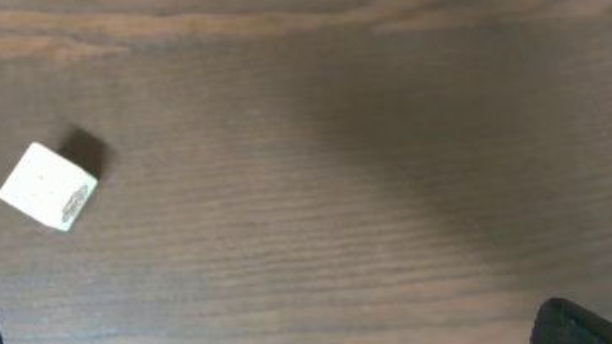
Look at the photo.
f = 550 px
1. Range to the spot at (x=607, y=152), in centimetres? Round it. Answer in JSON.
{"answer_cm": 31}
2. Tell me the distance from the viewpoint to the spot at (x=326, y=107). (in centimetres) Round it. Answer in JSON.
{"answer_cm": 30}
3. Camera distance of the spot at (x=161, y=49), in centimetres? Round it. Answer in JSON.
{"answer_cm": 30}
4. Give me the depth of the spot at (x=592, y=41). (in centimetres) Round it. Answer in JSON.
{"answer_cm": 33}
